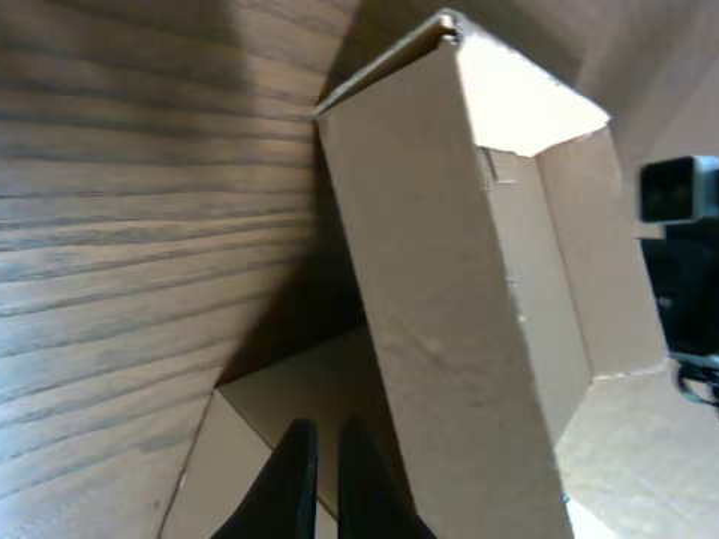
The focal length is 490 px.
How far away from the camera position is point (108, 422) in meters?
0.131

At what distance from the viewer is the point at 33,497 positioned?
125mm

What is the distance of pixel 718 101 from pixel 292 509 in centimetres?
87.9

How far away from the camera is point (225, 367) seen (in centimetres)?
16.3

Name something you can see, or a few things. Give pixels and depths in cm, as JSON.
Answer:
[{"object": "box wall", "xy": [454, 300], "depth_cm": 10.4}]

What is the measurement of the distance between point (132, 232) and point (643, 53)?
394mm

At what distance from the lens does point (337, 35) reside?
0.378 ft

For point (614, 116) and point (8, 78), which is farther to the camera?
point (614, 116)

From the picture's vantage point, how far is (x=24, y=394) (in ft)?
0.336

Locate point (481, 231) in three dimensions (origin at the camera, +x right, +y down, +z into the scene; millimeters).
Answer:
(24, -8, 98)

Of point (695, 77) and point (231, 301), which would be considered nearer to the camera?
point (231, 301)

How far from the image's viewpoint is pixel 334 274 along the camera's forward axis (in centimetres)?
18.7

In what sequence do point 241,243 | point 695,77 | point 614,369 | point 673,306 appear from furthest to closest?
point 695,77 → point 673,306 → point 614,369 → point 241,243

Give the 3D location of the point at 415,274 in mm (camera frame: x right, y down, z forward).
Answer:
(12, 1, 108)

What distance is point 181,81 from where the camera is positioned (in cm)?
9.0

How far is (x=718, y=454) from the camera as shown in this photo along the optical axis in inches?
31.26

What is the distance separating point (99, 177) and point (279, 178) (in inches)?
1.97

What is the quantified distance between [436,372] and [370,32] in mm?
85
